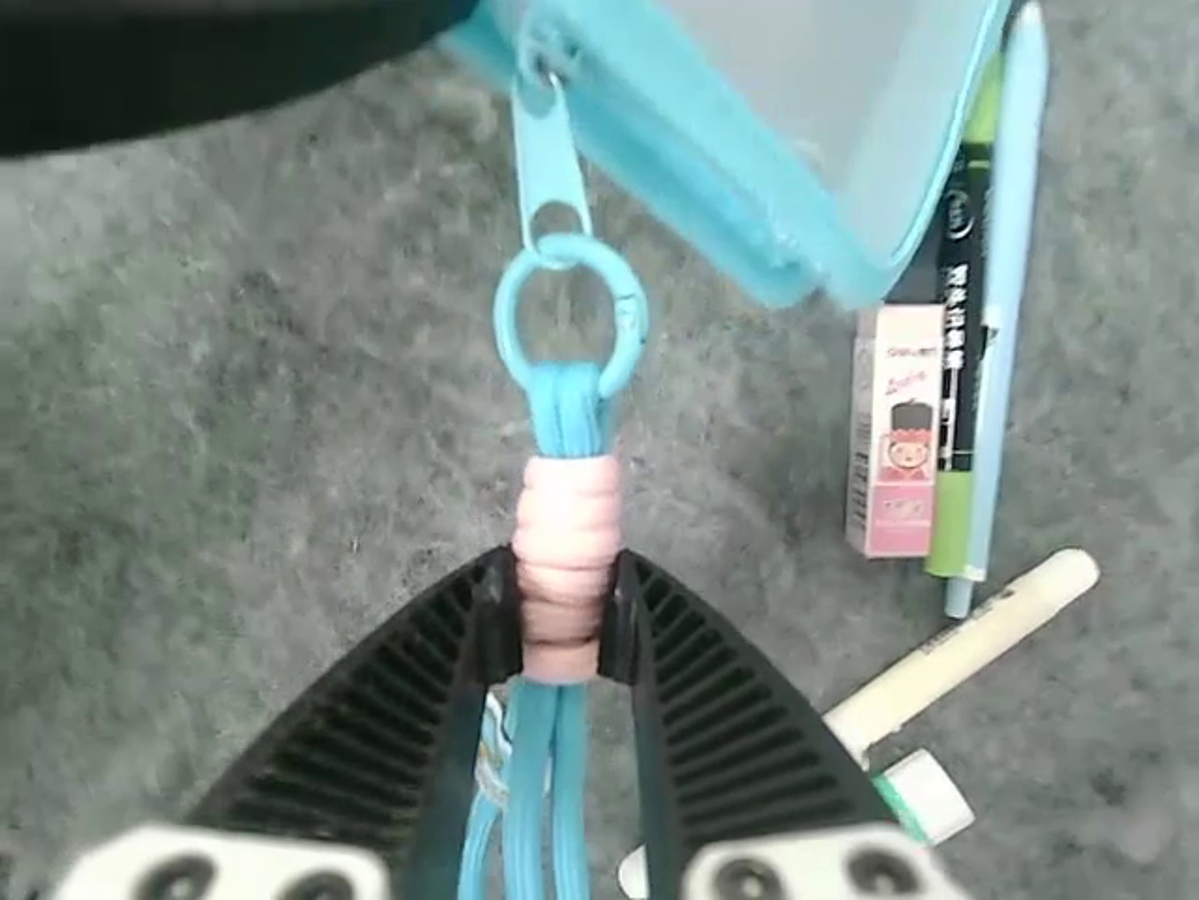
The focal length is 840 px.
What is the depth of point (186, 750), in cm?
20.9
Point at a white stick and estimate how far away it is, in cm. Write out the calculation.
Location: (1038, 595)
Edge pixels: (951, 629), (980, 668)
Apparent span = sqrt((980 - 951)**2 + (668 - 629)**2) = 49 px
Real span ~ 1.1 cm
Depth = focal length * real span / apparent span = 840 * 1.1 / 49 = 18.9 cm
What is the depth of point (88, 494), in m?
0.199
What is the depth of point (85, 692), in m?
0.205
